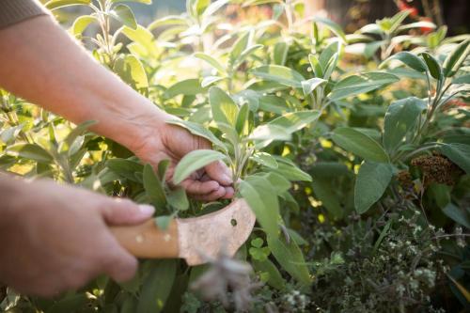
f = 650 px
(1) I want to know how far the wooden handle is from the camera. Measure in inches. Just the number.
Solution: 27.0
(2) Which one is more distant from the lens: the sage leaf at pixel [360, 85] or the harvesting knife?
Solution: sage leaf
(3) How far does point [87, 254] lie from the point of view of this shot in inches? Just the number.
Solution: 24.9
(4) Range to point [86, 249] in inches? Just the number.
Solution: 24.8
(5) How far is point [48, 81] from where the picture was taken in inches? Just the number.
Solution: 30.6
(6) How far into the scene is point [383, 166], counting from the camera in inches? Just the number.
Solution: 34.8
